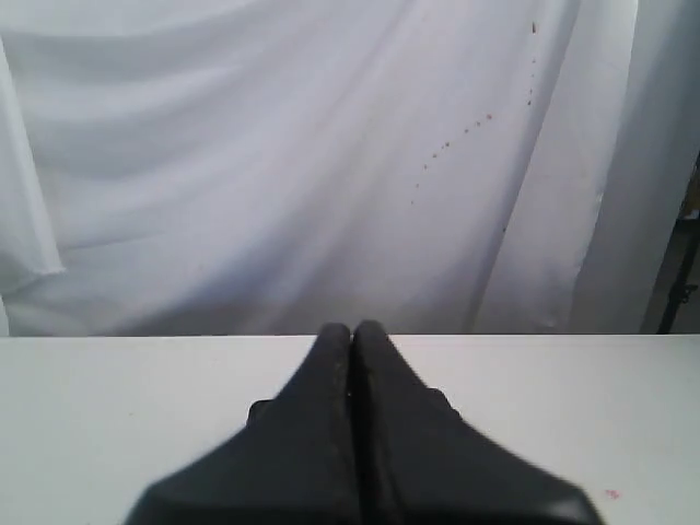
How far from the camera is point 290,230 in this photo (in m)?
0.861

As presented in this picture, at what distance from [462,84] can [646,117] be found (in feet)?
1.088

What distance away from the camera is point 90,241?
81.7 cm

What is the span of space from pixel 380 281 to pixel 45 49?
0.596 m

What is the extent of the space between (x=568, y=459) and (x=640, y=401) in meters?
0.163

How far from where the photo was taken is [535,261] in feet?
3.074

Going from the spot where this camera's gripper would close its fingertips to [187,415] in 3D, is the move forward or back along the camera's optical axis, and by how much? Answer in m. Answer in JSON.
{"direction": "forward", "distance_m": 0.466}

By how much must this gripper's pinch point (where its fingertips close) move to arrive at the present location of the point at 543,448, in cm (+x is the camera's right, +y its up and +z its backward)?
(20.8, -19.6, -46.7)

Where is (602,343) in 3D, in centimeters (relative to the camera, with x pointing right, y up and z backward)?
(36.5, -15.2, -78.1)

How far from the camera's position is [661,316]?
3.651 feet

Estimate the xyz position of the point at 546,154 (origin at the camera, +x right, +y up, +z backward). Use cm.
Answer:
(31.9, 13.5, -87.2)

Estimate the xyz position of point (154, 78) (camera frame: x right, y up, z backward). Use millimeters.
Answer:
(-265, 219, -742)

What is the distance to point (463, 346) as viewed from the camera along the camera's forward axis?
2.456 ft

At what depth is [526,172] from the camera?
0.900 meters

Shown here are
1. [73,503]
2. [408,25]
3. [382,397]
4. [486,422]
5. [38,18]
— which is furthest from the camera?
[408,25]

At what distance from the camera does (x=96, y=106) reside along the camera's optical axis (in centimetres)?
74.4

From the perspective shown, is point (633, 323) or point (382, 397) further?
point (633, 323)

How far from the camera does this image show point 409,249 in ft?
3.037

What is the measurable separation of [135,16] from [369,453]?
74.7 centimetres

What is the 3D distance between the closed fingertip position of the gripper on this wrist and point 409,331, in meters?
0.890

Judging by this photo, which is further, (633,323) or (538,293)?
(633,323)

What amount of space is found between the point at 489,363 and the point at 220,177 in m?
0.469

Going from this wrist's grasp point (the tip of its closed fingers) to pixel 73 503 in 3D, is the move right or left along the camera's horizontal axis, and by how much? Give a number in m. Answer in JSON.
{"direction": "left", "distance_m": 0.243}

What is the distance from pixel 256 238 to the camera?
0.853 m

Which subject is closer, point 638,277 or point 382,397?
point 382,397

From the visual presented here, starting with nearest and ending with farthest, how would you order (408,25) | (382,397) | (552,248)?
(382,397)
(408,25)
(552,248)

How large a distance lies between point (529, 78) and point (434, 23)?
177mm
